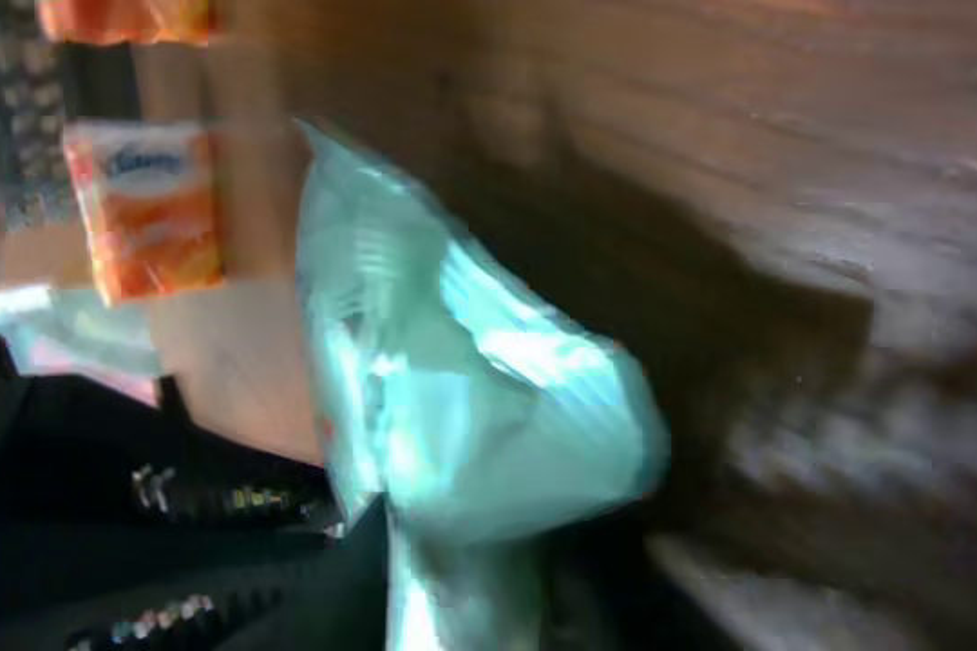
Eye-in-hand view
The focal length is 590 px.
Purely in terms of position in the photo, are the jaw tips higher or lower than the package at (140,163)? lower
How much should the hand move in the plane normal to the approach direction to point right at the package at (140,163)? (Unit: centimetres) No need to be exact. left 13 cm, up 3 cm
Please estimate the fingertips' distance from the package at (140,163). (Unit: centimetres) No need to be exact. about 21 cm
